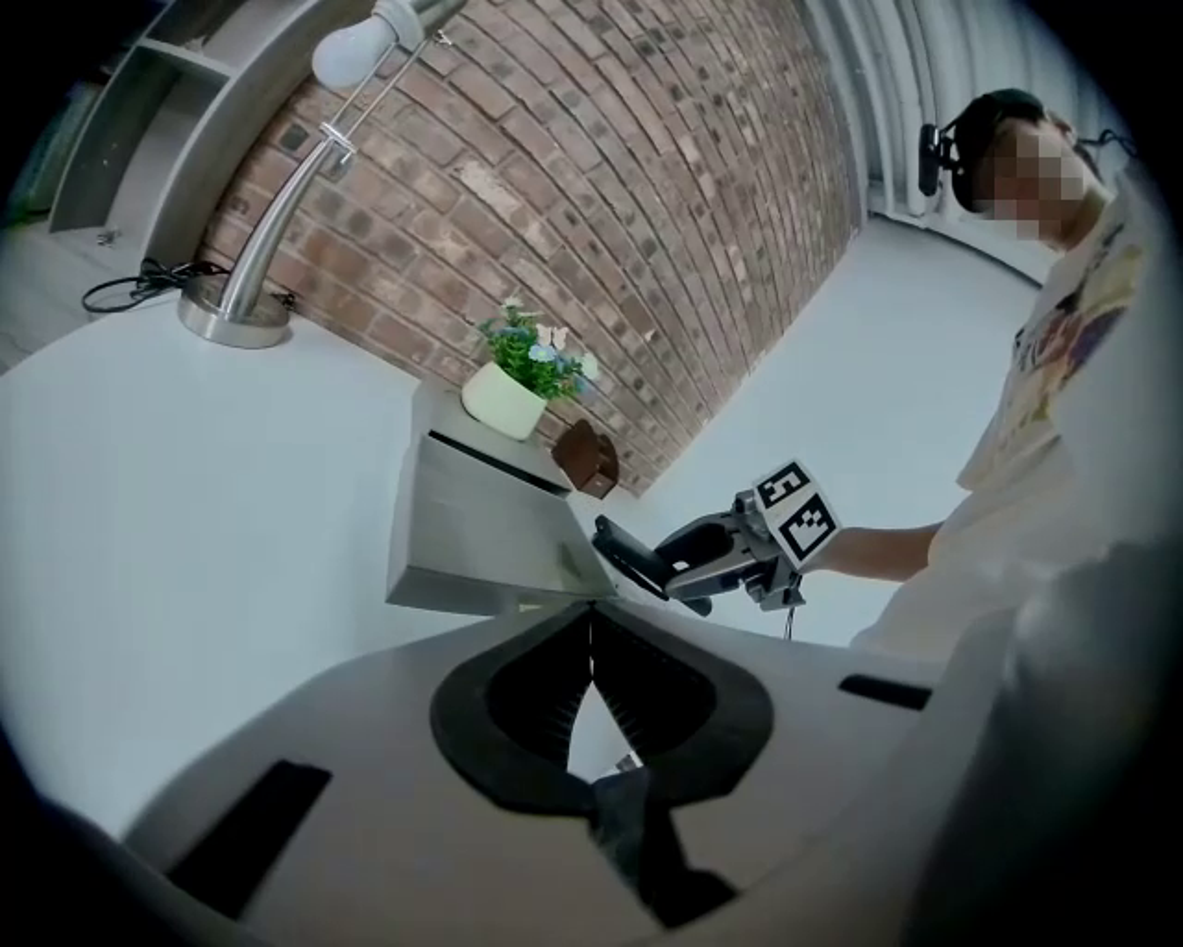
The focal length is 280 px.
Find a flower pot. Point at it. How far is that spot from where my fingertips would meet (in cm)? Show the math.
Where the fingertips would meet: at (606, 597), depth ~ 11.0 cm
Flower pot: at (494, 400), depth ~ 38.4 cm
Ahead = object depth - fingertip depth = 38.4 - 11.0 = 27.4 cm
Right of the fingertips ~ -14.0 cm
Down from the fingertips ~ -15.1 cm
Distance = sqrt(ahead**2 + right**2 + down**2) = sqrt(27.4**2 + (-14.0)**2 + (-15.1)**2) = 34.3 cm
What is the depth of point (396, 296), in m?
0.373
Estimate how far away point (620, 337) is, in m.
0.641
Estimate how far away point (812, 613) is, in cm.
65.1
